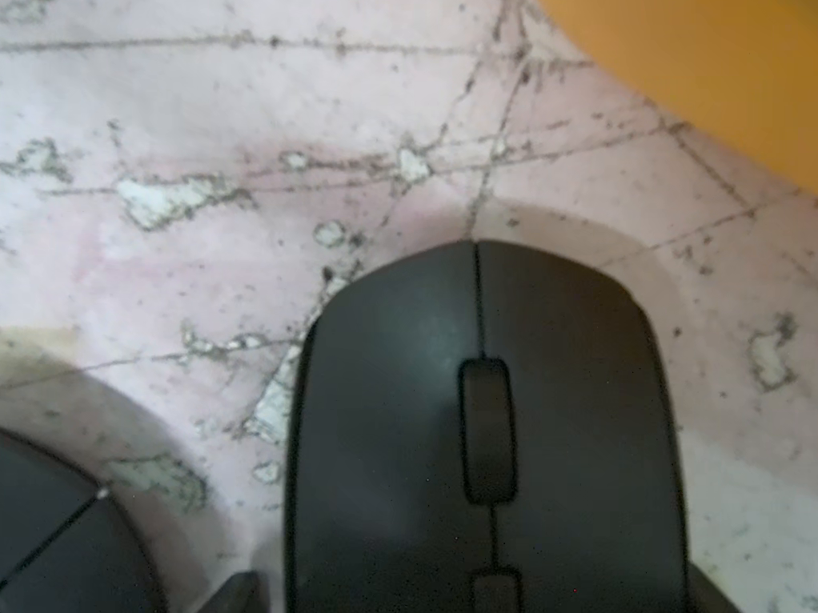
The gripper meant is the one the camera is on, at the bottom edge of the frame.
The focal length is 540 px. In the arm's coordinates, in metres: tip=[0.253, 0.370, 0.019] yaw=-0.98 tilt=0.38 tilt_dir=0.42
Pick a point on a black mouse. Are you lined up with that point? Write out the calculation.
Black mouse: pixel (483, 511)
Where the gripper would land: (460, 602)
Offset right in the image ≈ 0.002 m
Offset up in the image ≈ 0.024 m
Image right, in the arm's axes = (cos(yaw), sin(yaw)) = (cos(-0.98), sin(-0.98)) = (0.557, -0.830)
Image up, in the arm's axes = (-sin(yaw), cos(yaw)) = (0.830, 0.557)
Move = offset right * image right + offset up * image up = 0.002 * (0.557, -0.830) + 0.024 * (0.830, 0.557) = (0.021, 0.012) m
New position = tip + move = (0.253, 0.370) + (0.021, 0.012) = (0.274, 0.382) m
Length of the move = sqrt(0.021^2 + 0.012^2) = 0.024 m
Lined up (within 0.02 m)? 0.024 >= 0.02, so no
